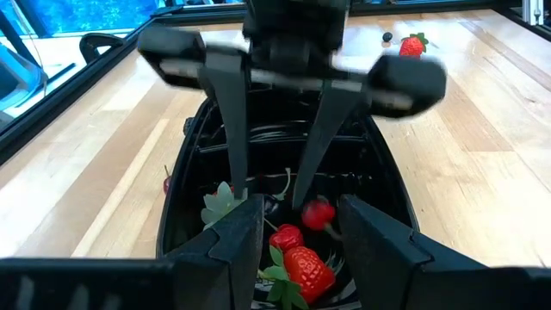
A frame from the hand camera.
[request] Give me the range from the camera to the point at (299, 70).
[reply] 17.5 cm
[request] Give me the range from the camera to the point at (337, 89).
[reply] 16.4 cm
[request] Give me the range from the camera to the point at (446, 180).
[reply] 23.8 cm
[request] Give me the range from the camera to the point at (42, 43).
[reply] 270.4 cm
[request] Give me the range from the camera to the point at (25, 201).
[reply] 24.9 cm
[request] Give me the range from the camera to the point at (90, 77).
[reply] 42.5 cm
